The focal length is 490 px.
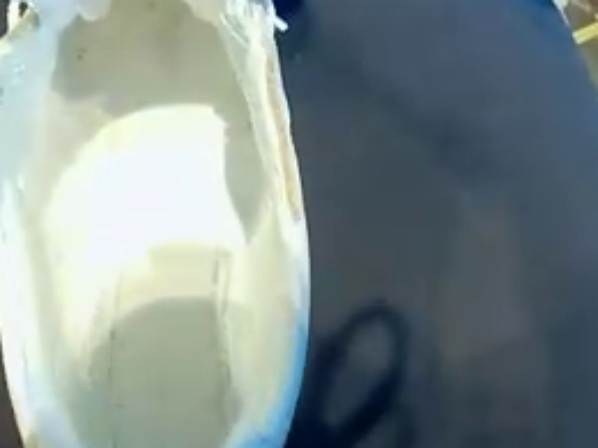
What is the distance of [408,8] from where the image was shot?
297 millimetres

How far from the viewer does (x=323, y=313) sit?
0.22m

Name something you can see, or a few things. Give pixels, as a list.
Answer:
- shoe (148, 246)

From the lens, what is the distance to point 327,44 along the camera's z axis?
269mm

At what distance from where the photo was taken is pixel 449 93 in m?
0.28

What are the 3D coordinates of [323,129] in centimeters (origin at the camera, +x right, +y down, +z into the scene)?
(1.3, -4.9, 24.8)

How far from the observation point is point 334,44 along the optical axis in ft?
0.89

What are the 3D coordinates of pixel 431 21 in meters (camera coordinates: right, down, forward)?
(0.091, -0.138, 0.298)

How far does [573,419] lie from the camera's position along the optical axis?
23.6 cm

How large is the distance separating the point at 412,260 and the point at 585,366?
0.13 metres

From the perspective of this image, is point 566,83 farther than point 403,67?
Yes

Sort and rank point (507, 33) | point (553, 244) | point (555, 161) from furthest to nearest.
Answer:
1. point (507, 33)
2. point (555, 161)
3. point (553, 244)

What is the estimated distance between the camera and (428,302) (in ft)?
0.76

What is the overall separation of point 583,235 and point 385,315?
0.16 m

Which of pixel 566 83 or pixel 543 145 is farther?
pixel 566 83

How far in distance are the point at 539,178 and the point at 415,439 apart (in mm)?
176

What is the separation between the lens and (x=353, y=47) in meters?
0.27

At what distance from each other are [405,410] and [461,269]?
7.7cm
